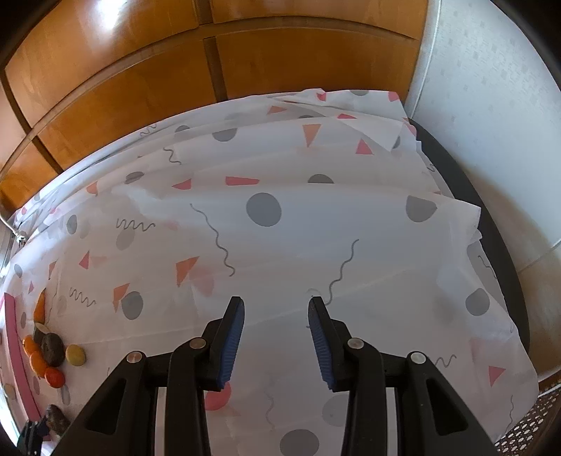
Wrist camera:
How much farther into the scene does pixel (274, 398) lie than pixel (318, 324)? From the camera, pixel (274, 398) is more distant than pixel (318, 324) by 4.5 cm.
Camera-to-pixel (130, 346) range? Seen from the camera, pixel (130, 346) lies at a depth of 15.7 cm.
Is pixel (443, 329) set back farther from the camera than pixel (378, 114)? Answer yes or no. No
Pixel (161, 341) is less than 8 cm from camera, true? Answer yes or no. No
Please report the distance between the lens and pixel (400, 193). Pixel (400, 193) is at a depth of 15.6 cm.
